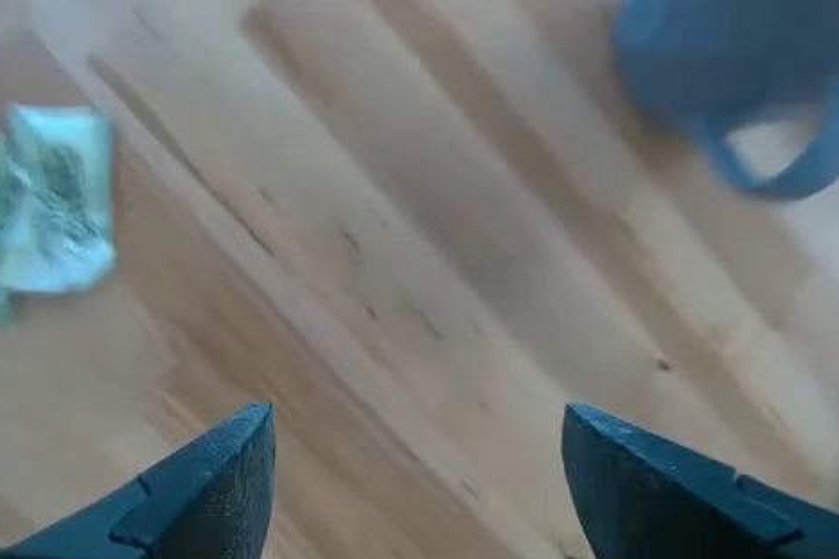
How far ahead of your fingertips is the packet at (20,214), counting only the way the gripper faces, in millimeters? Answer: 95
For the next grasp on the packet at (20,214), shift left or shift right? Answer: left
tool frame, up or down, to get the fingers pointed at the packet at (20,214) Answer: up
